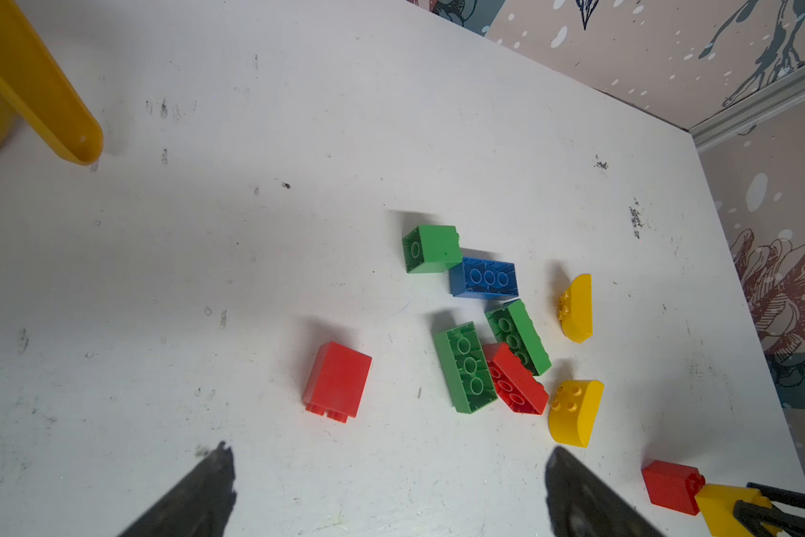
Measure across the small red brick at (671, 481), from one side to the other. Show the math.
Physical span: about 4.3 cm
Edge pixels: (666, 507), (676, 464)
Span in the image = sqrt((676 - 666)^2 + (507 - 464)^2) = 44 px
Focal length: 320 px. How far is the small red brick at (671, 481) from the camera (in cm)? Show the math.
Depth = focal length * physical span / span in the image = 320 * 4.3 / 44 = 31.3 cm
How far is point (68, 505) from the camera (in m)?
0.167
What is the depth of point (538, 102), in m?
0.448
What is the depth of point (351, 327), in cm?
25.5
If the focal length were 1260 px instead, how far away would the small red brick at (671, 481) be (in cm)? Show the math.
Depth = focal length * physical span / span in the image = 1260 * 4.3 / 44 = 123.1 cm
